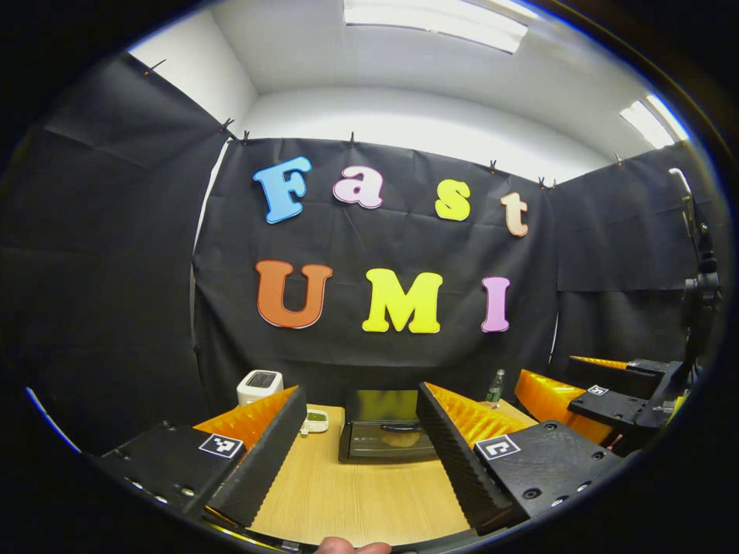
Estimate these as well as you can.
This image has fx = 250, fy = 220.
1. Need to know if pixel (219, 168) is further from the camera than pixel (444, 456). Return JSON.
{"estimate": true}
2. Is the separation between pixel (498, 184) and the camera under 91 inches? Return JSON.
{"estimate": true}
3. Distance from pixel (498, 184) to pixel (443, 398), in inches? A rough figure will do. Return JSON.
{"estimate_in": 52}
